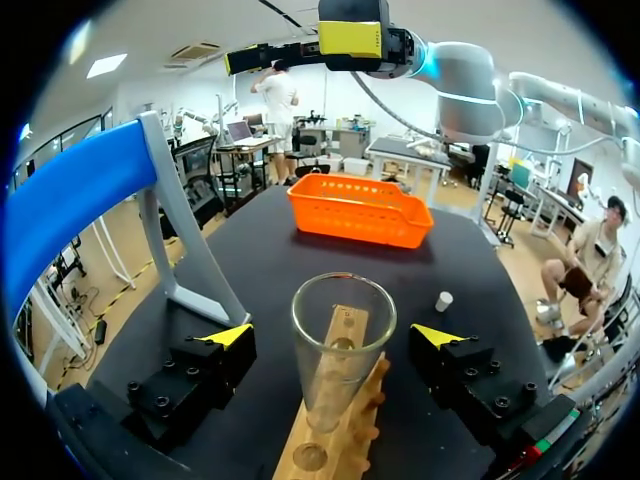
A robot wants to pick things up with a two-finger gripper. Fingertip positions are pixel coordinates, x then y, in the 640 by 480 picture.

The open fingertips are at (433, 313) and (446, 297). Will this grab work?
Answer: Yes

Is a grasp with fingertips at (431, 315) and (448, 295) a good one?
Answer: Yes

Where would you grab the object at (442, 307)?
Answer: [[430, 298], [452, 312]]

